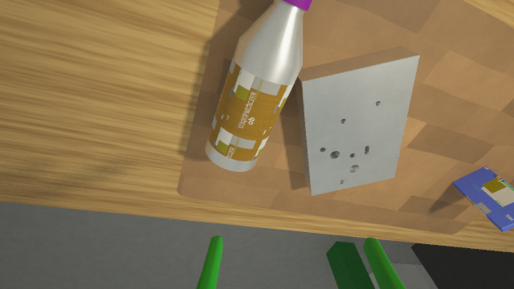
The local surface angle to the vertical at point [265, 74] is 80 degrees.
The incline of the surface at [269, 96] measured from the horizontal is 11 degrees.
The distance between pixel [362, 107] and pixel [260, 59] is 0.13 m.
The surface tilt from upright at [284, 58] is 62 degrees.
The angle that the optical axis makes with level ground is 53 degrees.
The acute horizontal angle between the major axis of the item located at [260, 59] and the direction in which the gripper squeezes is 68 degrees.
